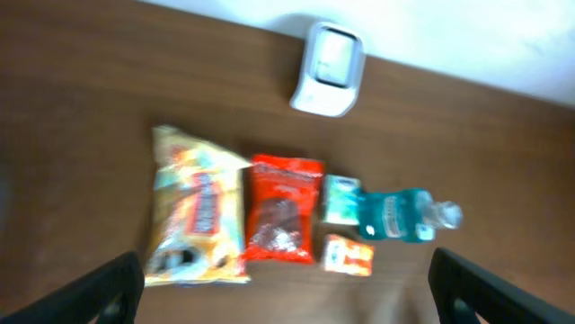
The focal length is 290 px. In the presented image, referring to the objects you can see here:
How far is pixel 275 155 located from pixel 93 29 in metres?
0.324

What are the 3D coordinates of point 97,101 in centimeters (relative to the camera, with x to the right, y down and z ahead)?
(-26.7, -8.6, 40.4)

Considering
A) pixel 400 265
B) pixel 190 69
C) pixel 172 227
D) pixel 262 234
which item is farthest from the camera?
pixel 400 265

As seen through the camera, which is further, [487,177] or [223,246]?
[487,177]

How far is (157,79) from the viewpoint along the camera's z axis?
1.432 feet

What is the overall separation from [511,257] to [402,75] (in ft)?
1.428

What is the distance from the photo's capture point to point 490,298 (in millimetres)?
68

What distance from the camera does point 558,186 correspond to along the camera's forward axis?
68.3 cm

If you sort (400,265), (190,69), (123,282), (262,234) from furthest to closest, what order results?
(400,265)
(190,69)
(262,234)
(123,282)

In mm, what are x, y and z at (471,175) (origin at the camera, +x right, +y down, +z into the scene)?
(380, 26, 600)

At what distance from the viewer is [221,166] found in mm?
394

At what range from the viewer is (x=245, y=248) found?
402 millimetres

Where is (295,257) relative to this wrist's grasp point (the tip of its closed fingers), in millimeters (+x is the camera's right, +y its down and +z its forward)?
(11, 104, 327)

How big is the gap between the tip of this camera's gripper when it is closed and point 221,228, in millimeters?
300

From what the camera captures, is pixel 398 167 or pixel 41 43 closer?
pixel 41 43

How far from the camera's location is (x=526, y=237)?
0.617 meters

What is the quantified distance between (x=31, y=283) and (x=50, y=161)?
147 mm

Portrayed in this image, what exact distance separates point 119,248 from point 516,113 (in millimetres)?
853

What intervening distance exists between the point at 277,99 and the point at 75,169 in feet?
1.009

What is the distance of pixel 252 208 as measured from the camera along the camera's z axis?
442mm

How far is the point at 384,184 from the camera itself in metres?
0.527

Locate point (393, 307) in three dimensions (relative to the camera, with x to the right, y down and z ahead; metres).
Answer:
(0.178, 0.243, 0.486)

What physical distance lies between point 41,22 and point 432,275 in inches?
21.51

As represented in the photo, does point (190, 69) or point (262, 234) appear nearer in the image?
point (262, 234)

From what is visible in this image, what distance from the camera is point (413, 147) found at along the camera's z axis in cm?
56.5

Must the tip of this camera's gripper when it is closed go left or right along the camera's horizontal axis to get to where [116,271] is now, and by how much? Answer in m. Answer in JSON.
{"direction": "left", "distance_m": 0.047}

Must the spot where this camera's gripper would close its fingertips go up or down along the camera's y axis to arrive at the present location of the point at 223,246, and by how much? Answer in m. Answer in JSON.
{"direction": "down", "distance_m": 0.074}
